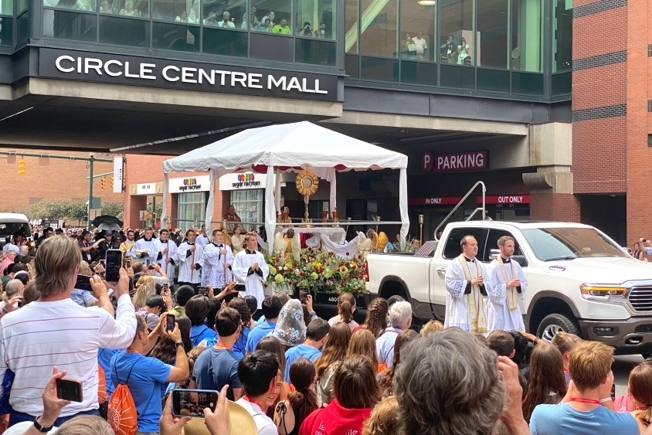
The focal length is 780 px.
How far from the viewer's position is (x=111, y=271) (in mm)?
4629

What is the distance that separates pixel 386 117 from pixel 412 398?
2218 centimetres

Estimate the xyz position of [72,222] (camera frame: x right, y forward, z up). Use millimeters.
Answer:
(-23391, 71875, -498)

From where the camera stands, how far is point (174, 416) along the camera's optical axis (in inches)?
124

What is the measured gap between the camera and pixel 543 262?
1162cm

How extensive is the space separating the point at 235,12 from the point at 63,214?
177 ft

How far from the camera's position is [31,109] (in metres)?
22.2

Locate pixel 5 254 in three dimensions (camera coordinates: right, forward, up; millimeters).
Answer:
(-5991, 14555, -692)

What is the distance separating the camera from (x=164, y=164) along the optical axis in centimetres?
1931

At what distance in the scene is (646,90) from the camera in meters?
23.7

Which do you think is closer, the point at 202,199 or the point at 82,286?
the point at 82,286

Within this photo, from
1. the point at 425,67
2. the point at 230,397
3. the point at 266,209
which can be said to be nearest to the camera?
the point at 230,397

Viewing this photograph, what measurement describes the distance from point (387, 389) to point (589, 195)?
23.2 m

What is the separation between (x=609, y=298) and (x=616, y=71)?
16223 mm

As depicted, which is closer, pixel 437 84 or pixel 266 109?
pixel 266 109

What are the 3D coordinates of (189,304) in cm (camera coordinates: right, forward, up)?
(-121, 691, -77)

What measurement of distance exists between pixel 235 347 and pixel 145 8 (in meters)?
15.2

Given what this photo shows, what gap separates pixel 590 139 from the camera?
84.0 feet

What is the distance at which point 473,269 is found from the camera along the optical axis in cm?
1078

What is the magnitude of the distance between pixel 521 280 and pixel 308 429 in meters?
6.77

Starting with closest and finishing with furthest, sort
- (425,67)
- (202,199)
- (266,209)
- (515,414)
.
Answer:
(515,414) → (266,209) → (425,67) → (202,199)

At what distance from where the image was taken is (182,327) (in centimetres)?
620

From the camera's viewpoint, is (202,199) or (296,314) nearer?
(296,314)
